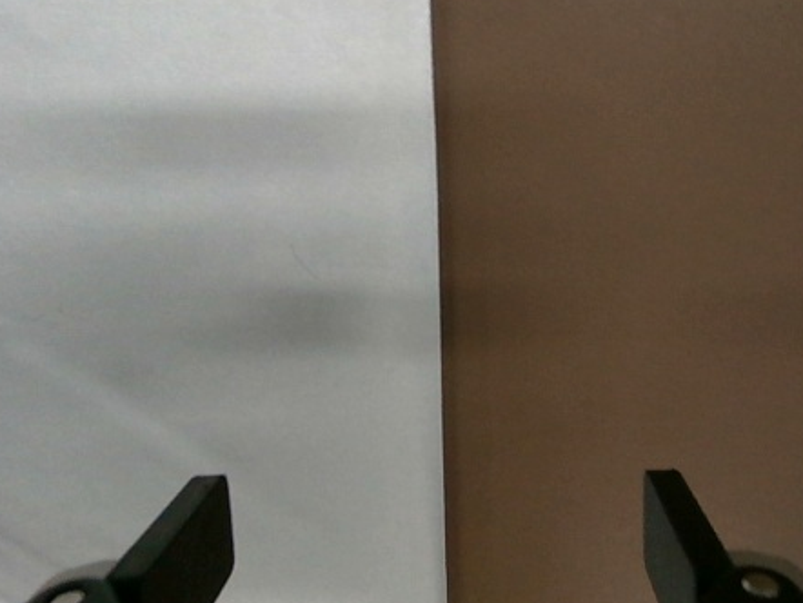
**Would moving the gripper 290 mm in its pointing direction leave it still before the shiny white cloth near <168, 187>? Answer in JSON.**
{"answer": false}

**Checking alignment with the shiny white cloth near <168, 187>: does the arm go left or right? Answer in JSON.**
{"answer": "left"}

